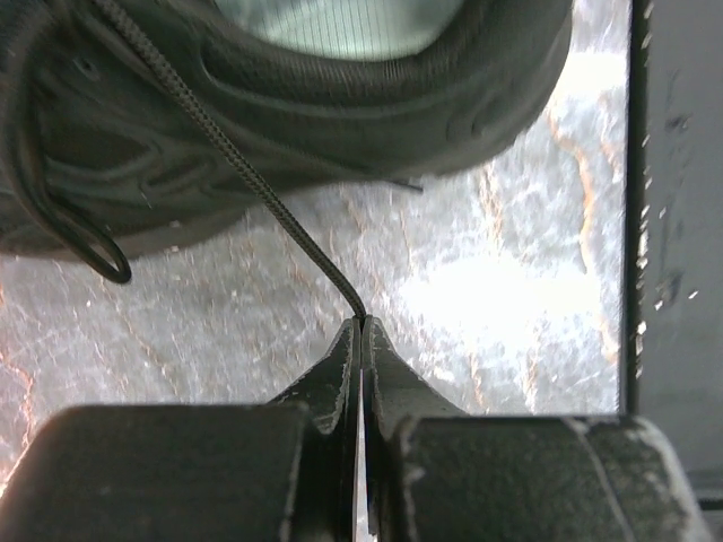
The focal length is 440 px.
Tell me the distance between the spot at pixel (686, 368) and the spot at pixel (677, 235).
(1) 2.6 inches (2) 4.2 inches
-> 1
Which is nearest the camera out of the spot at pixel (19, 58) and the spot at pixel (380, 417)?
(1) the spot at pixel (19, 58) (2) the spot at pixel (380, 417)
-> 2
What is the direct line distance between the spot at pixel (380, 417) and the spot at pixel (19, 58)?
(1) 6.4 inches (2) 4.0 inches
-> 2
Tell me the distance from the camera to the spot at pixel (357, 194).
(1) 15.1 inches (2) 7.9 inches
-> 2
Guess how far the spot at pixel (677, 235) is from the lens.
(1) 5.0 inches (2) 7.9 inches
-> 2
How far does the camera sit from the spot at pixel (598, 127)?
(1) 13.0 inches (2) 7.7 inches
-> 2
